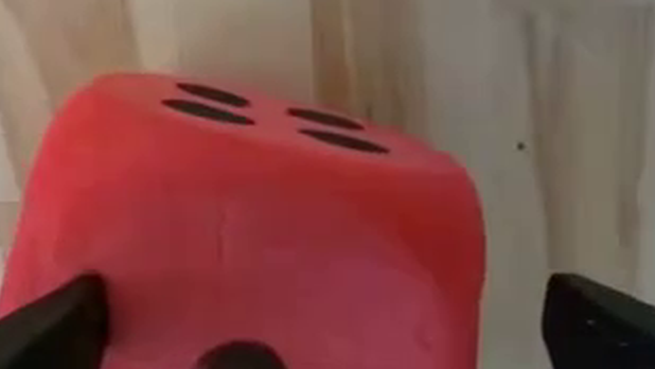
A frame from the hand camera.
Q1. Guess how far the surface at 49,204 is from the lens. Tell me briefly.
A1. Estimated at 3.9 inches.

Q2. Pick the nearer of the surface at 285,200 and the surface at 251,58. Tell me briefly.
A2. That's the surface at 285,200.

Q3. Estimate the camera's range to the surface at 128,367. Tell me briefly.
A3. Depth: 3.9 inches.

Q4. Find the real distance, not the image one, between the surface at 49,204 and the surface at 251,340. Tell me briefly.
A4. 1.4 inches or so.

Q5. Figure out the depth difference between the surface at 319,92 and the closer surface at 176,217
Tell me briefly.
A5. The surface at 319,92 is 3.2 inches farther back.

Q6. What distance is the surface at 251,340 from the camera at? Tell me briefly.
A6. The surface at 251,340 sits about 3.9 inches away.

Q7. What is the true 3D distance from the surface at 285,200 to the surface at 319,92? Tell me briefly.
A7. ~3.3 inches

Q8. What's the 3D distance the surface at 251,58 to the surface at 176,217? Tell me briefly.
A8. Estimated: 3.3 inches.

